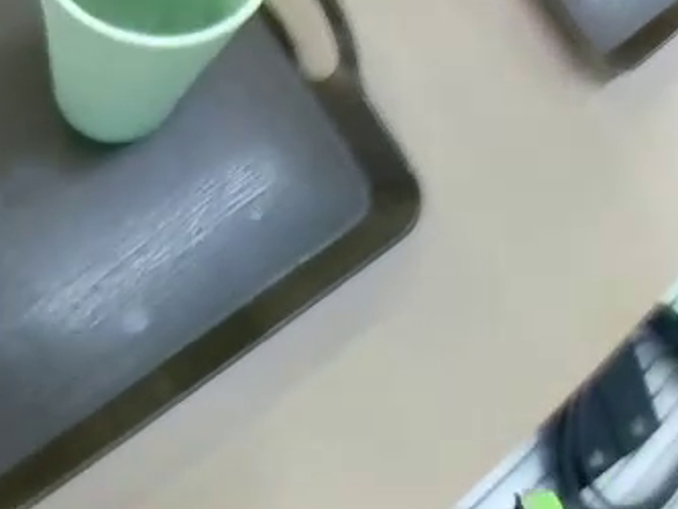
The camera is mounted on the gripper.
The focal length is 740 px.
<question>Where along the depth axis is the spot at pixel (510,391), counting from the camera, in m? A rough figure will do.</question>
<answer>Maybe 0.51 meters.</answer>
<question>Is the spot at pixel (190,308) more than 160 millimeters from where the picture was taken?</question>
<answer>Yes</answer>
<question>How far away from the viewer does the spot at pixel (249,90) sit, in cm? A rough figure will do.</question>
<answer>42 centimeters.</answer>
